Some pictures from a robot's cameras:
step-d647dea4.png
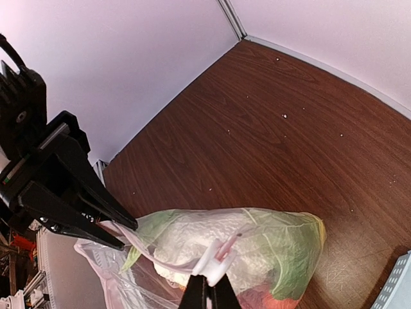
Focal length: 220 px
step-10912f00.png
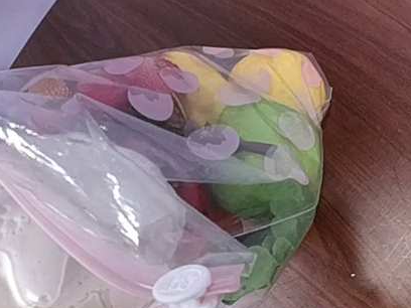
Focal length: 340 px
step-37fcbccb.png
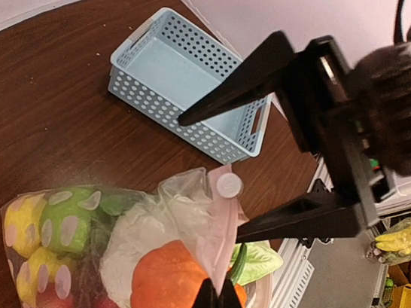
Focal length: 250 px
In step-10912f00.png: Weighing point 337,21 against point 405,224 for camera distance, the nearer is point 405,224.
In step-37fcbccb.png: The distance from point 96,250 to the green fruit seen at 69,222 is 4.2 centimetres.
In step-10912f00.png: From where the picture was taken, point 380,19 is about 28.0 centimetres away.
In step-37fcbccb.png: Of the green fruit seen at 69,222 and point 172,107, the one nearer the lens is the green fruit seen at 69,222.
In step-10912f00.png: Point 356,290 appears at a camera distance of 23.9 centimetres.
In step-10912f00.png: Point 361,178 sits 26.0 centimetres from the camera.
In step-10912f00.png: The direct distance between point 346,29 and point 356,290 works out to 23.2 centimetres.
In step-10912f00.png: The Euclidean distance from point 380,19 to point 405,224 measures 18.7 centimetres.
